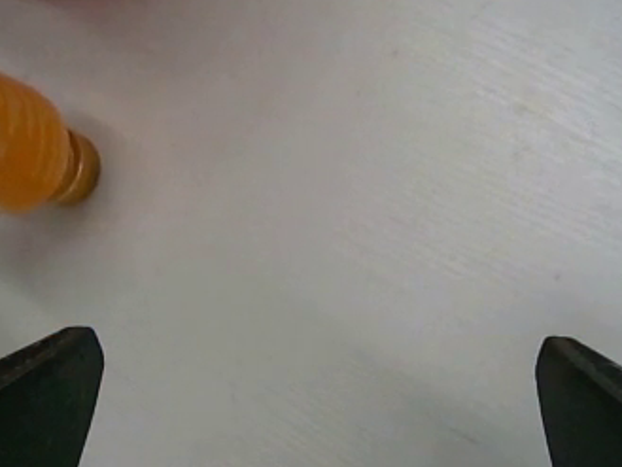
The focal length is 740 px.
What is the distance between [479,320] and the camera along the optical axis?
0.327 meters

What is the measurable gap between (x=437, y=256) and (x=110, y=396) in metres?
0.182

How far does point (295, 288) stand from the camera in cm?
35.7

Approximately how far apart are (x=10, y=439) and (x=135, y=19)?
33.3 cm

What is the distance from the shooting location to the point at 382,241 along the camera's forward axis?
34.6 cm

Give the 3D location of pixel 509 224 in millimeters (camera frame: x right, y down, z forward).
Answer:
(89, -4, 329)

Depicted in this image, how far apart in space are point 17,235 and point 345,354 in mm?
197

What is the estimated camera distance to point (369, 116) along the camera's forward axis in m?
0.357

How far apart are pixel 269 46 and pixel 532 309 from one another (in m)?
0.183

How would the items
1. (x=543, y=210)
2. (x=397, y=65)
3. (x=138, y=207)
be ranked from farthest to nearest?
(x=138, y=207), (x=397, y=65), (x=543, y=210)

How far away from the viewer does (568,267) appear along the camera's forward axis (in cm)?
31.8

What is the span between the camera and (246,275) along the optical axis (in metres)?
0.366

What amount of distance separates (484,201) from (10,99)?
211 millimetres

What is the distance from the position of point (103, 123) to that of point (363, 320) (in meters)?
0.178

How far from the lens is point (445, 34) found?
350 millimetres

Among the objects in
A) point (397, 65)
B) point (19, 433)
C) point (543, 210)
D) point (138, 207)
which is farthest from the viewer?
point (138, 207)

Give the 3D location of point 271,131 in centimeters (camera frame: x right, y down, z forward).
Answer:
(-1.9, -5.0, 37.2)

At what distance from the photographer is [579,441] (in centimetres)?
11.9

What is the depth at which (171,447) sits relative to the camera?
36.7 centimetres

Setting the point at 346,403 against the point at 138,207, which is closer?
the point at 346,403

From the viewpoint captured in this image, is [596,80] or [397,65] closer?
[596,80]

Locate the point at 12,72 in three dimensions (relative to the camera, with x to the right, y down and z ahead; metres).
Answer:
(-0.167, -0.090, 0.428)

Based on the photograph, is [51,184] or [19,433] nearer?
[19,433]
